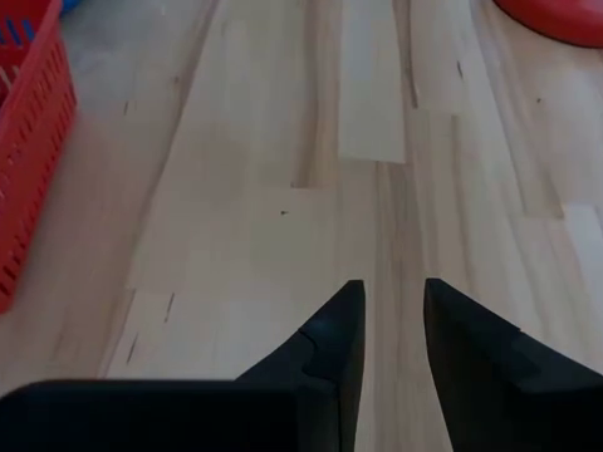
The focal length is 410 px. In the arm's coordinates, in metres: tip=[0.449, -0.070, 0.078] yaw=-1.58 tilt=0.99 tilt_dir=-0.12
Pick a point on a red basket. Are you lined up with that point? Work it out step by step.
Red basket: pixel (5, 43)
Where the gripper would land if it went straight down: (347, 380)
Gap right in the image ≈ -0.180 m
Gap up in the image ≈ 0.140 m
Image right, in the arm's axes = (cos(yaw), sin(yaw)) = (cos(-1.58), sin(-1.58)) = (-0.009, -1.000)
Image up, in the arm's axes = (-sin(yaw), cos(yaw)) = (1.000, -0.009)
Move = gap right * image right + gap up * image up = -0.180 * (-0.009, -1.000) + 0.140 * (1.000, -0.009) = (0.142, 0.179) m
Target = tip + move = (0.449, -0.070) + (0.142, 0.179) = (0.591, 0.109) m
Distance to move = sqrt(0.142^2 + 0.179^2) = 0.228 m
Lined up (within 0.02 m)? 0.228 >= 0.02, so no
